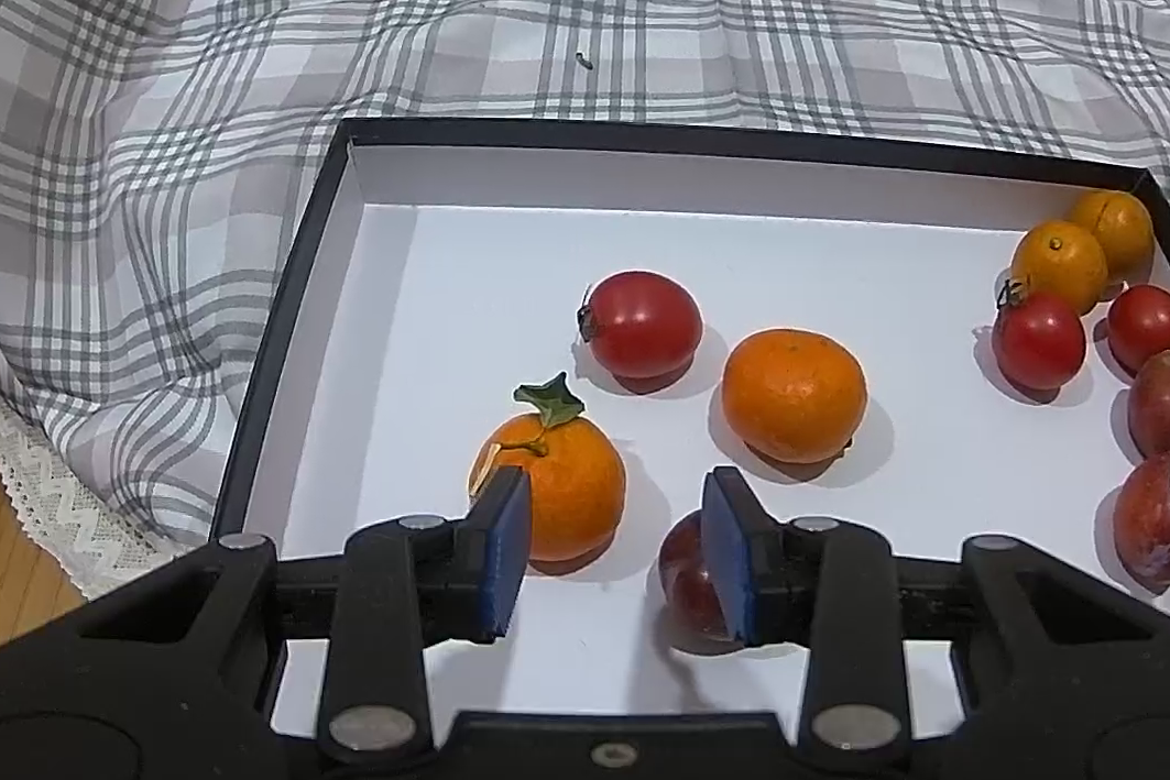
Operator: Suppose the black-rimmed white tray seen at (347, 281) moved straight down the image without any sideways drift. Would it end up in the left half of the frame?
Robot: yes
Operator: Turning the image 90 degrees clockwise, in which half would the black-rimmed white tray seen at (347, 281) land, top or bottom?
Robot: top
